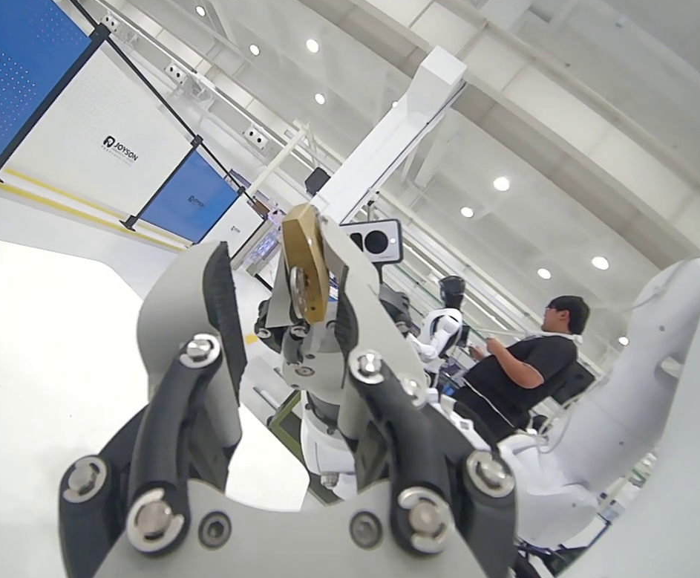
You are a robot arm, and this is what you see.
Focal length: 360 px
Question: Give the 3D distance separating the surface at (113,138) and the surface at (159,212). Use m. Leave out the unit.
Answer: 1.14

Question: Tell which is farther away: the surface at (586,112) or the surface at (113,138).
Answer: surface at (586,112)

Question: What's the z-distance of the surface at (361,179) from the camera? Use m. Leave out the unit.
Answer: 3.71

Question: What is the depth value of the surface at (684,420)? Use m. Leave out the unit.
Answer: 0.26

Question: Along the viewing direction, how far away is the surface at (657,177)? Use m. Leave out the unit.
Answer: 3.46

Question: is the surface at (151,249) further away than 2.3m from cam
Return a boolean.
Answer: true

